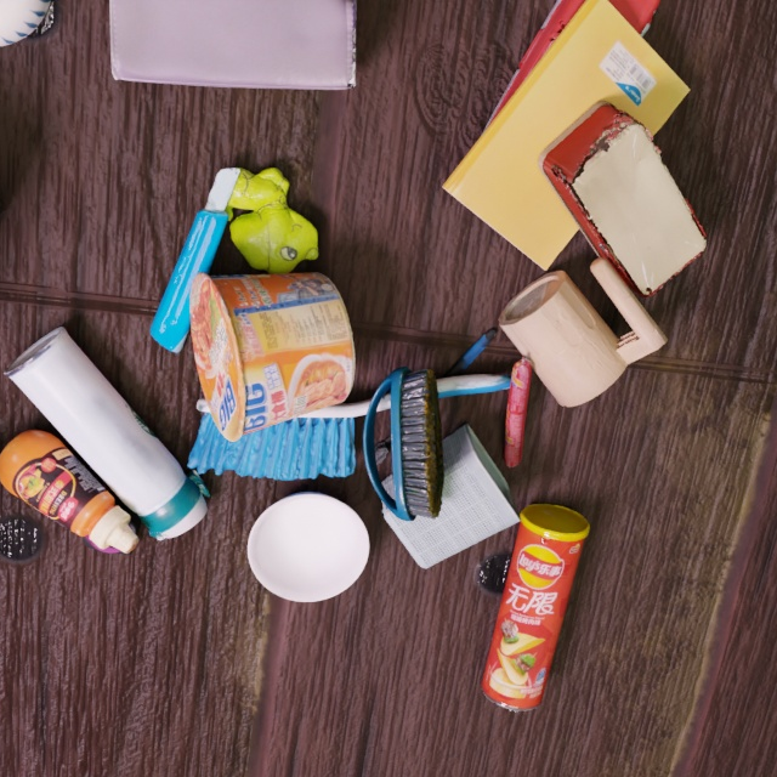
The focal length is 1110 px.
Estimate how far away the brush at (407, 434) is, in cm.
103.3
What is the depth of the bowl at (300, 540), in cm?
111.4
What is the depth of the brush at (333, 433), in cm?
107.6
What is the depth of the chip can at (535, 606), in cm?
117.4
